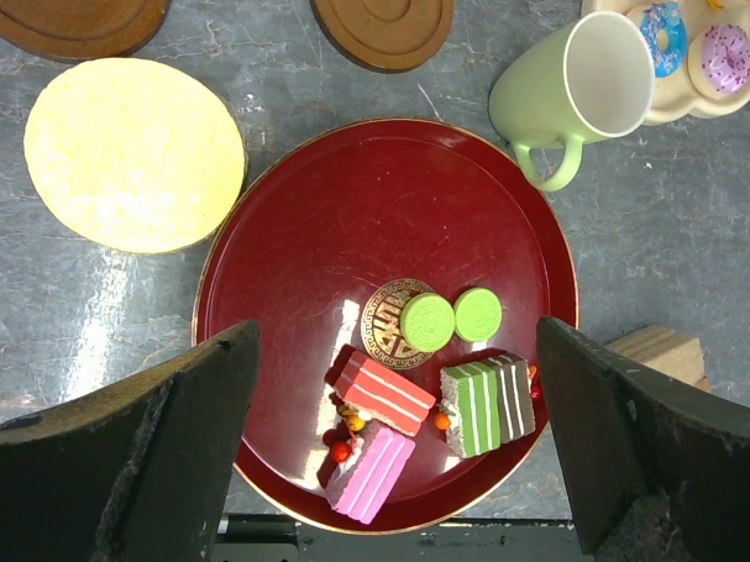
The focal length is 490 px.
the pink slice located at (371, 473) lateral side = left
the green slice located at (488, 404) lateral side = right
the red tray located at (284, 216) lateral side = left
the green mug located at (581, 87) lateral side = right
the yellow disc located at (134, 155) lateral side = left
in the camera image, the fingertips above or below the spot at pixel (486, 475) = above
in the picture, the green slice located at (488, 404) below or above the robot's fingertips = below
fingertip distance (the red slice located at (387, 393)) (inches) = 8
